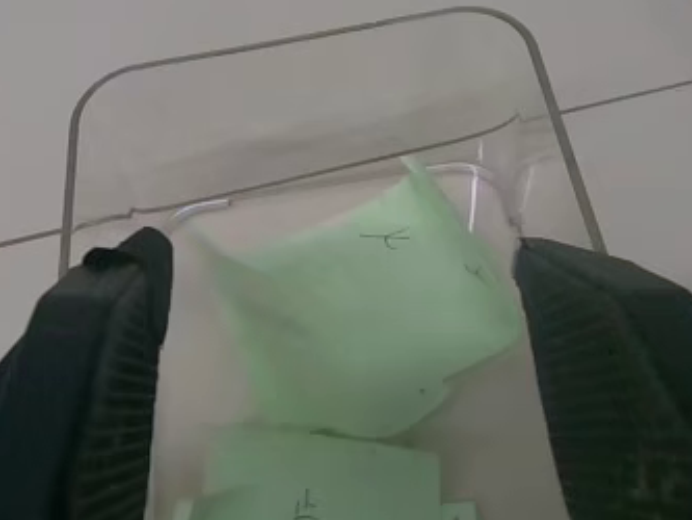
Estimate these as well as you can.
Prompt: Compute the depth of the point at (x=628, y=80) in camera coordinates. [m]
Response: Looks like 0.23m.

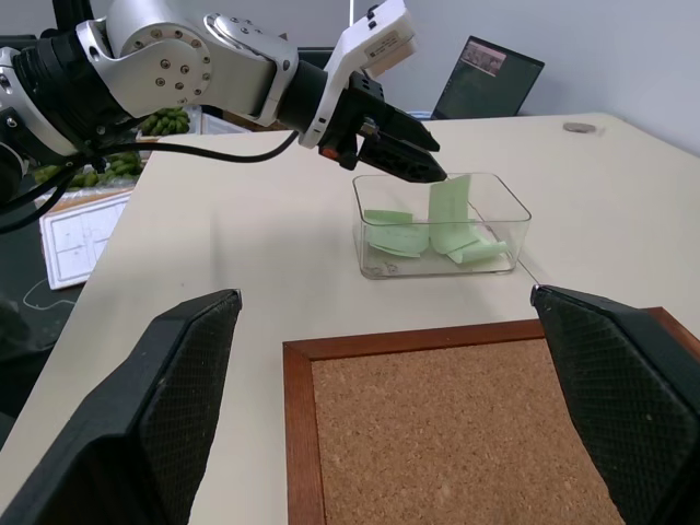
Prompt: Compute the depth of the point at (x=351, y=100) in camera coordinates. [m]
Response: Looks like 0.29m.

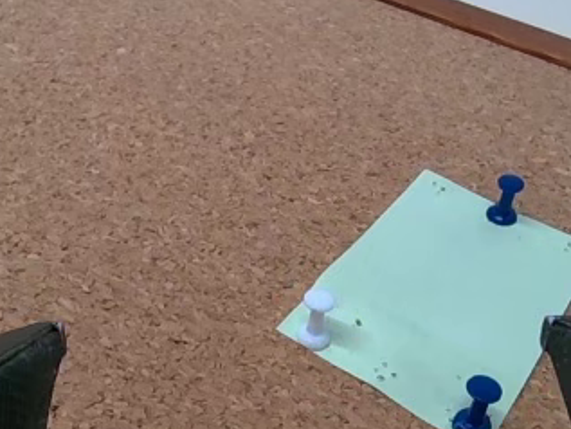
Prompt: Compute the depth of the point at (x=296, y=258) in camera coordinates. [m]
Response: Looks like 0.17m.

